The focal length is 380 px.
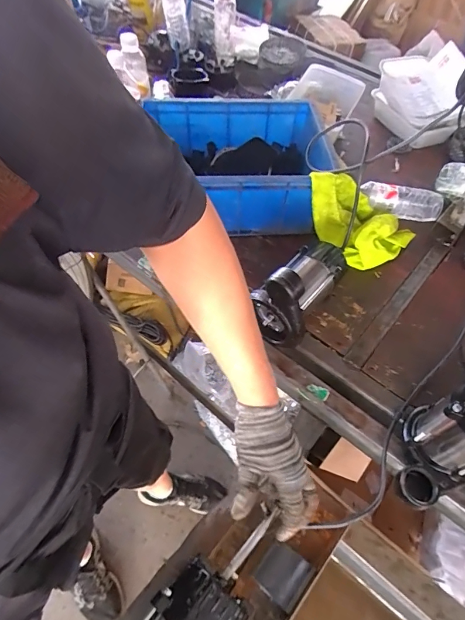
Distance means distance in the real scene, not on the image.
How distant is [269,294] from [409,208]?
474mm

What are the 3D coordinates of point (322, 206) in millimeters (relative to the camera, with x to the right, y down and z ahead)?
(178, -201, 749)

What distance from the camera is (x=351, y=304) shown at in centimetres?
73.4

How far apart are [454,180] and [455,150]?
0.301 metres

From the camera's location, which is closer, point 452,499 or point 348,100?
point 452,499

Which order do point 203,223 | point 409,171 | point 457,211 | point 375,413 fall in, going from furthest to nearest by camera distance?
point 409,171 > point 457,211 > point 375,413 > point 203,223

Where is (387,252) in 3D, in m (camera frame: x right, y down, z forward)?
(0.321, -0.118, 0.773)

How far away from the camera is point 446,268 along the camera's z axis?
2.602 feet

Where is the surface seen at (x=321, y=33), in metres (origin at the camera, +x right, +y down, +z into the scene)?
(0.551, -1.685, 2.388)

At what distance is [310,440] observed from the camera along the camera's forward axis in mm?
660

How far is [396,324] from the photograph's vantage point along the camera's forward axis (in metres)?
0.713

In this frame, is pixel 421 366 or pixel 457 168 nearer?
pixel 421 366

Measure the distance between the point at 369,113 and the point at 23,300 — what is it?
1.191 meters

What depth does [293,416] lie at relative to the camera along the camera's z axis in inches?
25.88

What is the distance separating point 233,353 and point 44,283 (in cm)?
24.4

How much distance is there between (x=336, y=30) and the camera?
229.8 cm

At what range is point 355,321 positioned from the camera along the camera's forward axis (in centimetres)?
71.1

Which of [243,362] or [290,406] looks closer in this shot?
[243,362]

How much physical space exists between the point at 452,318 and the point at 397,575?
459 mm

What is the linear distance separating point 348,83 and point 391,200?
404 mm

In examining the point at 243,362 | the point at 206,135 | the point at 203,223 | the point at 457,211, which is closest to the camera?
the point at 203,223

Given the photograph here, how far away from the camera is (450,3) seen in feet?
6.765

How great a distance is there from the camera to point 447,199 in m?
0.848
